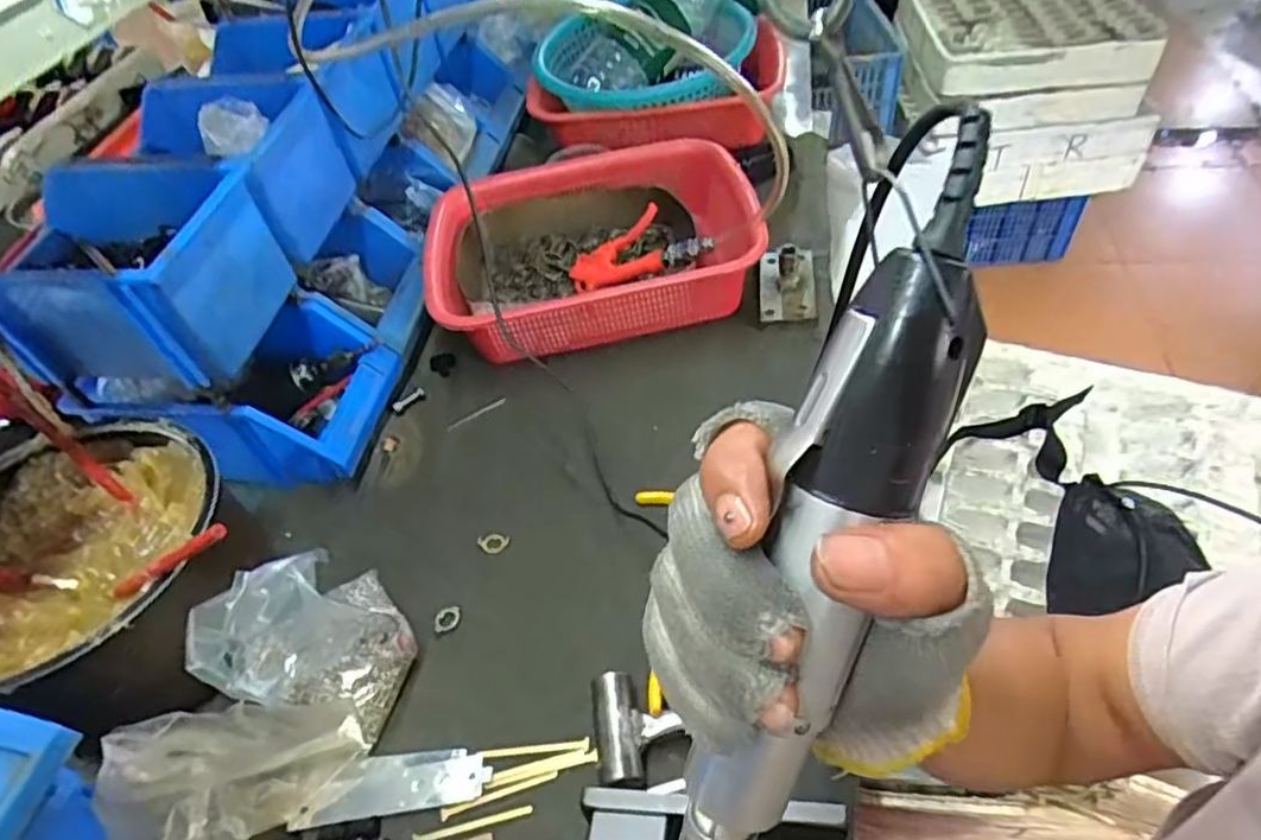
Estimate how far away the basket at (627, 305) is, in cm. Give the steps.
Endpoints: (423, 297), (766, 221)
Actual size ≈ 40.0 cm
Apparent size = √((766 - 423)² + (297 - 221)²) = 351 px
Focal length ≈ 730 px
Depth = focal length × actual size / apparent size = 730 × 40.0 / 351 = 83.2 cm
